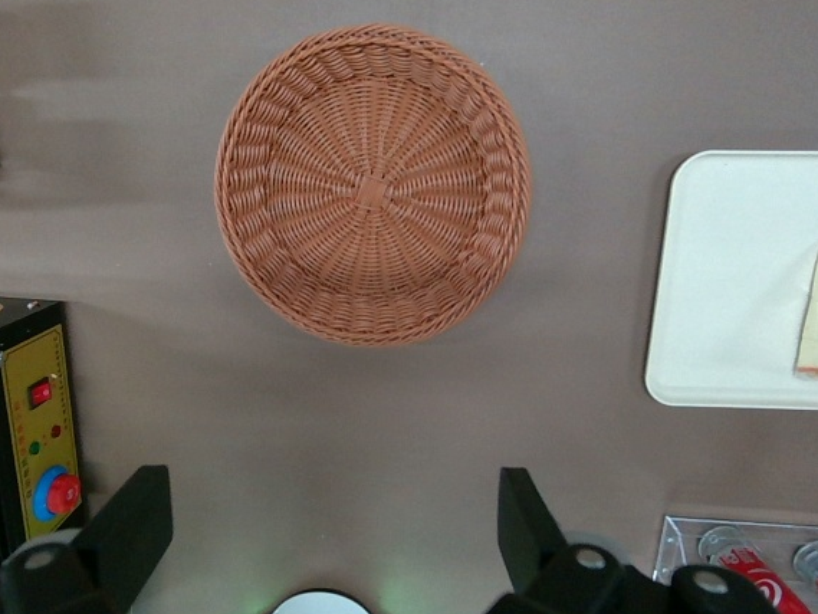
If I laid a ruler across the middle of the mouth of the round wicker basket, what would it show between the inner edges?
roughly 275 mm
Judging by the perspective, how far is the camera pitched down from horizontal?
roughly 74 degrees
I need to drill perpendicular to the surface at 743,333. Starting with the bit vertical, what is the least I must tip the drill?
roughly 0 degrees
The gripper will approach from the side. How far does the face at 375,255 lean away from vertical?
roughly 89 degrees
